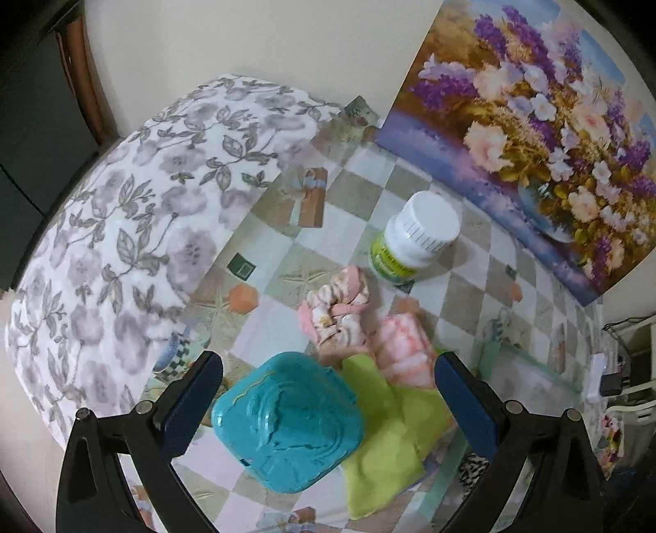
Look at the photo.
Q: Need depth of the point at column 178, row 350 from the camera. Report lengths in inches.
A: 7.9
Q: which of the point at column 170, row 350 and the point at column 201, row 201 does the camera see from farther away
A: point at column 201, row 201
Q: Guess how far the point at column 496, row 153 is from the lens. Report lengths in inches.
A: 10.5
